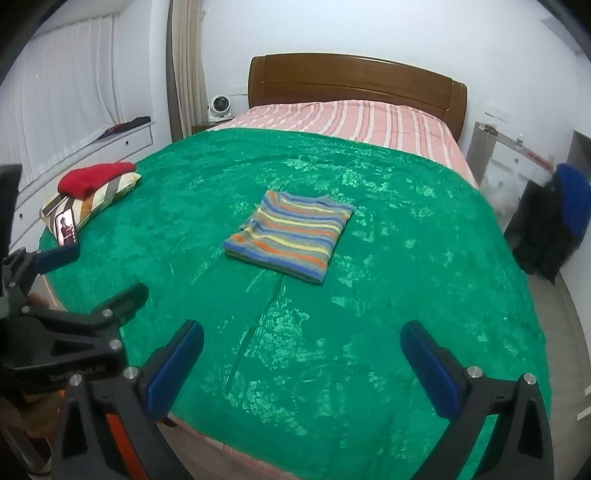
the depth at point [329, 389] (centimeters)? 23.9 cm
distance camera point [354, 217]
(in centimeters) 53.6 cm
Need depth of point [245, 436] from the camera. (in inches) 7.5 in
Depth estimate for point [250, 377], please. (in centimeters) 24.9 cm
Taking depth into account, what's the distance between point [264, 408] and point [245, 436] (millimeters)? 45 mm
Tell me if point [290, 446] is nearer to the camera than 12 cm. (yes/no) no
